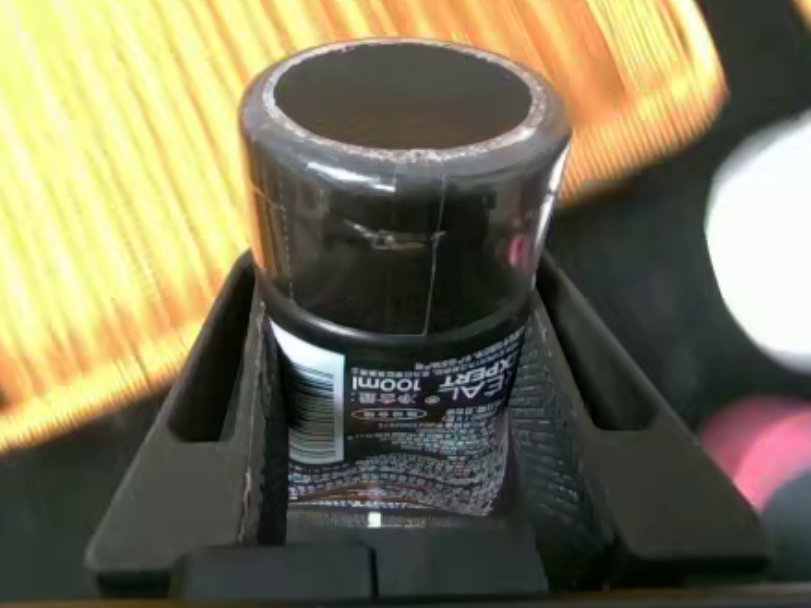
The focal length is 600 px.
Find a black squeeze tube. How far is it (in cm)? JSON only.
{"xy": [407, 130], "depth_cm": 8.2}
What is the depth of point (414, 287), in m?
0.084
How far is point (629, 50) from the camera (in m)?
0.276
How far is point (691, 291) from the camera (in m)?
0.296
